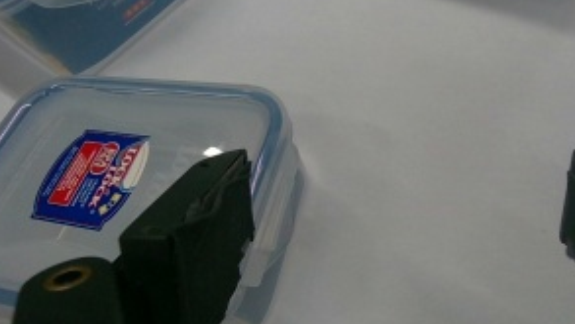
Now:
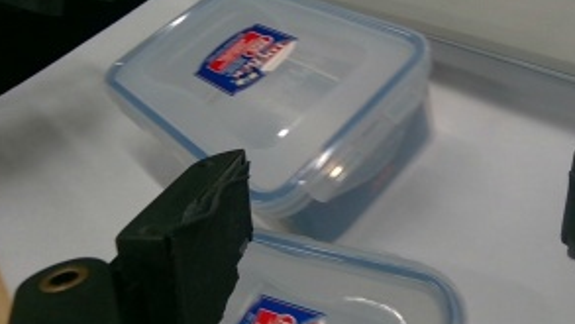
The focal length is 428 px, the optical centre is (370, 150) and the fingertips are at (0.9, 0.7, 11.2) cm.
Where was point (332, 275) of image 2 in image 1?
[158, 106]
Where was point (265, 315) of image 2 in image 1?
[89, 146]
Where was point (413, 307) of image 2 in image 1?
[236, 122]
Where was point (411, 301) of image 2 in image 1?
[234, 117]
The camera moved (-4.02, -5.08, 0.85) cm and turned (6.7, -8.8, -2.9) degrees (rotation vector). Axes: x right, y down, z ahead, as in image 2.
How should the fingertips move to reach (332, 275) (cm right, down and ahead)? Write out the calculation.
In image 1: (158, 106)
Lens distortion: small
With the camera's turn undone = (158, 106) rotated by (-6.7, 8.8, 2.9) degrees = (237, 149)
Parallax in y = 149 - 275 = -126 px
Pixels from centre = 149 - 150 = -1 px
Depth = (focal length * move down - pixels from centre * move ahead) / parallax = (428 * (-5.08) - (-1) * 0.85) / (-126) = (-2174.24 - (-0.85)) / (-126) = -2173.39 / (-126) = 17.2 cm
Right of the camera = (x - centre x) * depth / focal length = (332 - 370) * 17.2 / 428 = -1.5 cm
Down from the camera = (y - centre y) * depth / focal length = (275 - 150) * 17.2 / 428 = 5.0 cm
From the fingertips = (right, down, depth) - fingertips = (-1.5, 5.0, 17.2) - (0.9, 0.7, 11.2) = (-2.4, 4.3, 6.0) cm
Between the fingers? no
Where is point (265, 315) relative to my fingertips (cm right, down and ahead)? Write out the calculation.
In image 1: (89, 146)
Lens distortion: small
With the camera's turn undone = (89, 146) rotated by (-6.7, 8.8, 2.9) degrees = (174, 183)
Parallax in y = 183 - 315 = -132 px
Pixels from centre = 183 - 150 = 33 px
Depth = (focal length * move down - pixels from centre * move ahead) / parallax = (428 * (-5.08) - 33 * 0.85) / (-132) = (-2174.24 - 28.05) / (-132) = -2202.29 / (-132) = 16.7 cm
Right of the camera = (x - centre x) * depth / focal length = (265 - 370) * 16.7 / 428 = -4.1 cm
Down from the camera = (y - centre y) * depth / focal length = (315 - 150) * 16.7 / 428 = 6.4 cm
From the fingertips = (right, down, depth) - fingertips = (-4.1, 6.4, 16.7) - (0.9, 0.7, 11.2) = (-5.0, 5.7, 5.5) cm
Between the fingers? no
